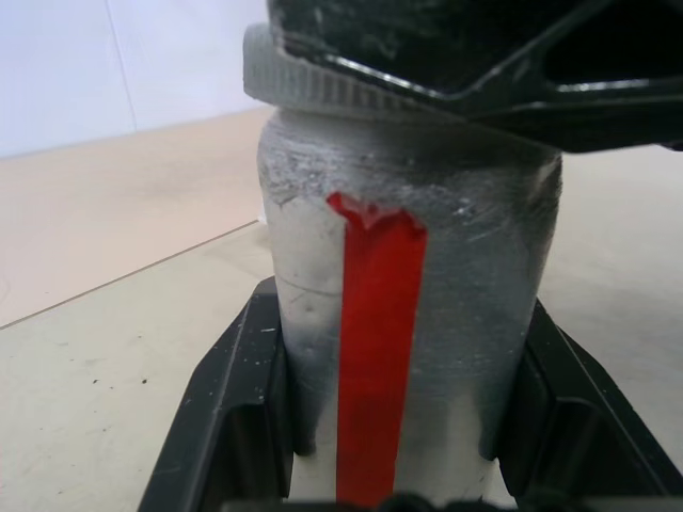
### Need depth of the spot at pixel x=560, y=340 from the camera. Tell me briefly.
Roughly 2.7 in from the viewpoint.

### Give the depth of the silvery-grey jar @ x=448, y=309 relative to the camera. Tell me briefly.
That's 2.2 in.

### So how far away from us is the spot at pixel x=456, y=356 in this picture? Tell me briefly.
Depth: 2.3 in.

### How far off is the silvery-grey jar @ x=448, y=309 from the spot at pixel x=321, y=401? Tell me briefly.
It comes to 1.0 in.

